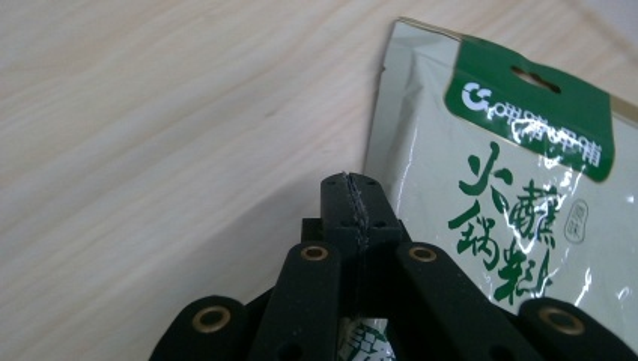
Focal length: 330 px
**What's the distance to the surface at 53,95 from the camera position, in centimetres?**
12.4

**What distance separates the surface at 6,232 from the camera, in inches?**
4.3

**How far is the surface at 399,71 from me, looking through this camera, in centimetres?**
12.6

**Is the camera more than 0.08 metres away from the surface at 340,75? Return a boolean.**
True

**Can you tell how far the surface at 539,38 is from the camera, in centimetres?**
15.1

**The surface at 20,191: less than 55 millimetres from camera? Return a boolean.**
False

